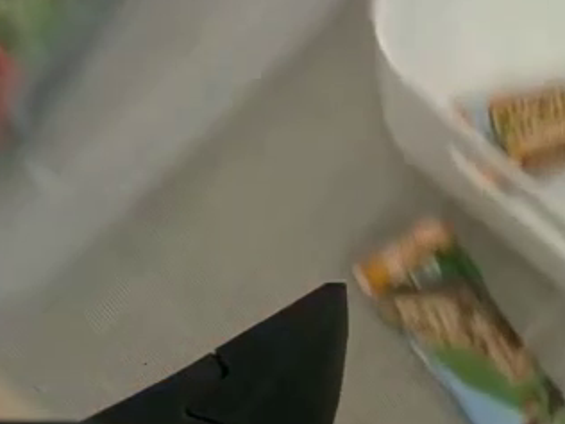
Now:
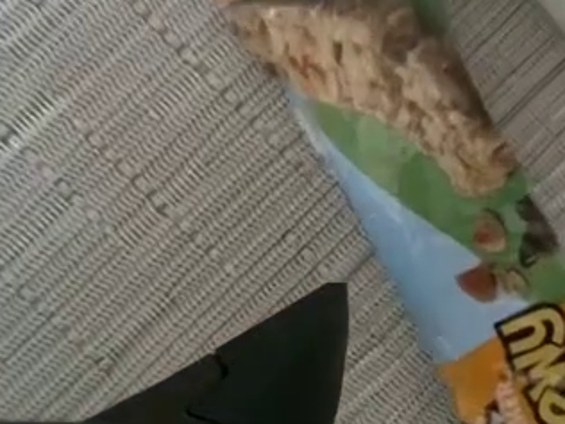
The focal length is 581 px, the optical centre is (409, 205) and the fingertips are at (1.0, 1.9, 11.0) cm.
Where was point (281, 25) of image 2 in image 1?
[405, 307]
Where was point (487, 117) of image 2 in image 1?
[520, 339]
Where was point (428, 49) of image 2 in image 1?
[482, 307]
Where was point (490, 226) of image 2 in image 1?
[531, 398]
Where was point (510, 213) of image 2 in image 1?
[541, 390]
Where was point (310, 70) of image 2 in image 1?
[425, 330]
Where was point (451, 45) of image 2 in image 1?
[493, 303]
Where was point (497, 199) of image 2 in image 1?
[532, 384]
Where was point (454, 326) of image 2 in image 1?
out of view
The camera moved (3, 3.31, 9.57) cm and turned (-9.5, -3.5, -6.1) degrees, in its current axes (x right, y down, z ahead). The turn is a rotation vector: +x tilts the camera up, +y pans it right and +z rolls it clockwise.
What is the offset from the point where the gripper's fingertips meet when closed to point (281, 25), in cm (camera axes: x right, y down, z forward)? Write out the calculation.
Match in image 1: (405, 307)
Lens distortion: small
With the camera's turn undone = (405, 307) rotated by (9.5, 3.5, 6.1) degrees = (435, 211)
Disparity in y = 211 - 25 = 186 px
Pixels from centre = 211 - 205 = 6 px
Depth = (focal length * move down - pixels from centre * move ahead) / disparity = (581 * 3.31 - 6 * 9.57) / 186 = (1923.11 - 57.42) / 186 = 1865.69 / 186 = 10.0 cm
Right of the camera = (x - centre x) * depth / focal length = (281 - 409) * 10.0 / 581 = -2.2 cm
Down from the camera = (y - centre y) * depth / focal length = (25 - 205) * 10.0 / 581 = -3.1 cm
From the fingertips = (right, down, depth) - fingertips = (-2.2, -3.1, 10.0) - (1.0, 1.9, 11.0) = (-3.2, -5.0, -1.0) cm
Is that point where the fingertips would close? no
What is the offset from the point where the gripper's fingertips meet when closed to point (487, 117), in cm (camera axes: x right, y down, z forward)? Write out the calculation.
Match in image 1: (520, 339)
Lens distortion: small
With the camera's turn undone = (520, 339) rotated by (9.5, 3.5, 6.1) degrees = (544, 254)
Disparity in y = 254 - 117 = 137 px
Pixels from centre = 254 - 205 = 49 px
Depth = (focal length * move down - pixels from centre * move ahead) / disparity = (581 * 3.31 - 49 * 9.57) / 137 = (1923.11 - 468.93) / 137 = 1454.18 / 137 = 10.6 cm
Right of the camera = (x - centre x) * depth / focal length = (487 - 409) * 10.6 / 581 = 1.4 cm
Down from the camera = (y - centre y) * depth / focal length = (117 - 205) * 10.6 / 581 = -1.6 cm
From the fingertips = (right, down, depth) - fingertips = (1.4, -1.6, 10.6) - (1.0, 1.9, 11.0) = (0.4, -3.5, -0.4) cm
Is that point where the fingertips would close? no
